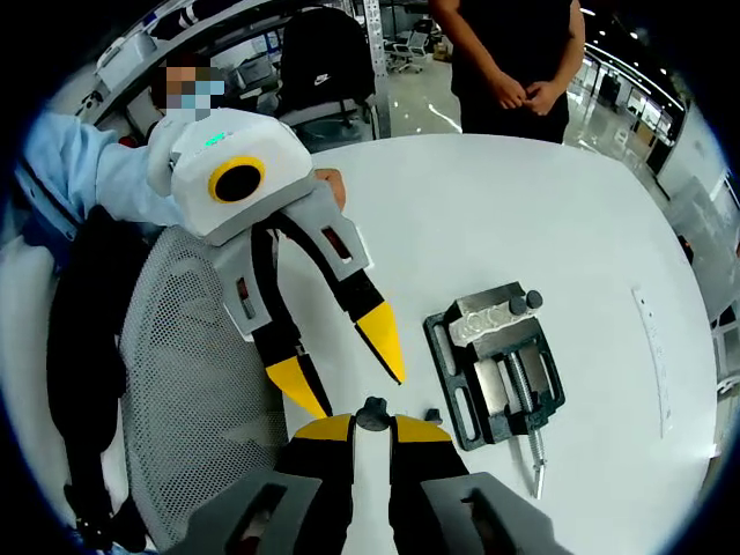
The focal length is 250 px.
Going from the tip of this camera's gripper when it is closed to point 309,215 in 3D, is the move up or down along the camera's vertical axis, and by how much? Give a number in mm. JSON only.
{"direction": "up", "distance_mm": 109}

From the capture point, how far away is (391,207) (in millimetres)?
346

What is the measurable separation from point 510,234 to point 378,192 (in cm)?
21.2

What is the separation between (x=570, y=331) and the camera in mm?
237

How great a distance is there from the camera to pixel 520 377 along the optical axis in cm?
19.2

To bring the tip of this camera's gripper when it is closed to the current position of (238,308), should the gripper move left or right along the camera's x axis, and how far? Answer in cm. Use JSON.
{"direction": "left", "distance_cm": 8.3}

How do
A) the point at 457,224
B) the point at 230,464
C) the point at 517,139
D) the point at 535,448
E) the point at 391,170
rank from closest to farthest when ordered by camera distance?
the point at 535,448, the point at 230,464, the point at 457,224, the point at 391,170, the point at 517,139

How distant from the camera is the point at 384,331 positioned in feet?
0.449

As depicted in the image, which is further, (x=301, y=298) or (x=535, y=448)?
(x=301, y=298)

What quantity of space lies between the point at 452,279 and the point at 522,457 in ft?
0.754

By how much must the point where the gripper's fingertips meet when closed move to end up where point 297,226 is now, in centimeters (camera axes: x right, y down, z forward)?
(-4.9, -10.2, 1.1)

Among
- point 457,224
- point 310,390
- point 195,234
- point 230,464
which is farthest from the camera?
point 457,224

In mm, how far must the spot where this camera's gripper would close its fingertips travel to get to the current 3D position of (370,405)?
8

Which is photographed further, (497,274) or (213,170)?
(497,274)

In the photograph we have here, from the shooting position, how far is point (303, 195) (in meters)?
0.136

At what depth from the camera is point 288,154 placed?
95 mm

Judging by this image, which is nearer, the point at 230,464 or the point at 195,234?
the point at 195,234

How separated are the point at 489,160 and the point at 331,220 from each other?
420 mm

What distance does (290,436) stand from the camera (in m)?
0.221

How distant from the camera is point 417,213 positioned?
1.102 feet

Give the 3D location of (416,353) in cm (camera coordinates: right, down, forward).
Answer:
(4.7, 6.3, 25.1)

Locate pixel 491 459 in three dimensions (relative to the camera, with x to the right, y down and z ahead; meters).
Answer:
(0.125, 0.174, 0.190)

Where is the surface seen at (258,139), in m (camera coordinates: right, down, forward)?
(-0.047, -0.064, 0.078)

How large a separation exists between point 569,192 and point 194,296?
65.1cm

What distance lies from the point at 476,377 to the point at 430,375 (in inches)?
1.95

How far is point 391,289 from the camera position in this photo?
287mm

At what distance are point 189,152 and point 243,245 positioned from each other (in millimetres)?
69
